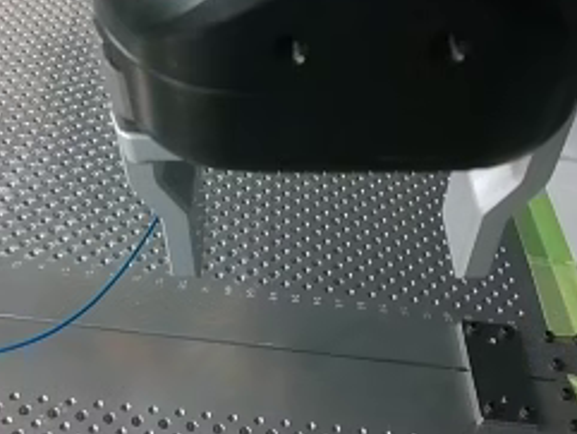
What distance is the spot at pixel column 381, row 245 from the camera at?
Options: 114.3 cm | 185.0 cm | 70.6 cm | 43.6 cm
70.6 cm
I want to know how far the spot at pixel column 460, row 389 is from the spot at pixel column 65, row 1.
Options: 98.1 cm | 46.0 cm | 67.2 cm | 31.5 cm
67.2 cm
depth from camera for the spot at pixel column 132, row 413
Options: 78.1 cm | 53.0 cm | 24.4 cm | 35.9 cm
53.0 cm
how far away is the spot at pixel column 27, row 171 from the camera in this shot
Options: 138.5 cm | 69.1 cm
69.1 cm
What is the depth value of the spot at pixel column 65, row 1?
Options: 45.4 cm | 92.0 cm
92.0 cm
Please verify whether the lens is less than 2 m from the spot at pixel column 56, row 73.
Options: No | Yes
Yes
